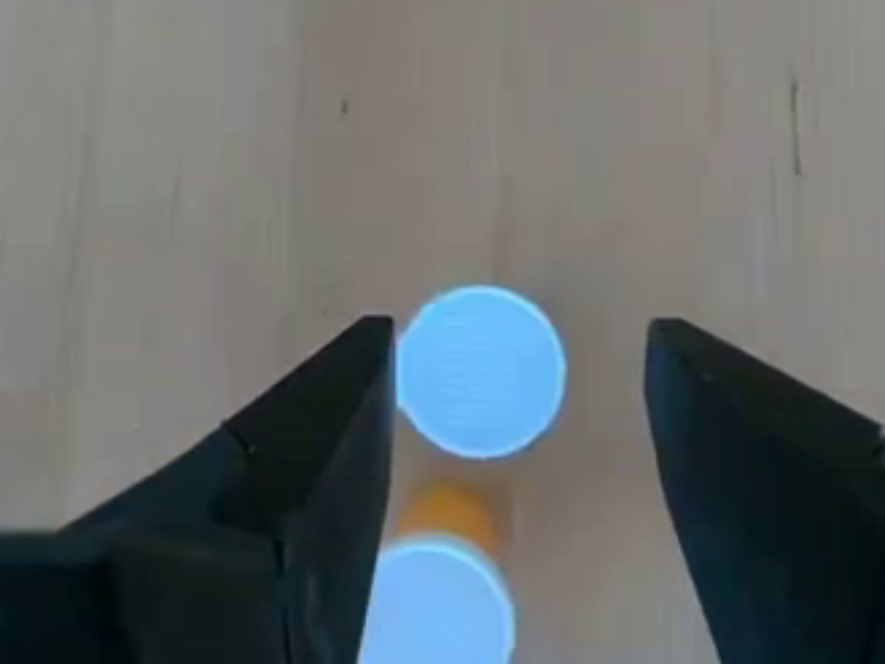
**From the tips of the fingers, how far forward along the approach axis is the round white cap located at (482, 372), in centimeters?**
1.6

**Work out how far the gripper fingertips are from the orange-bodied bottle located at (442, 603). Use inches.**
1.6

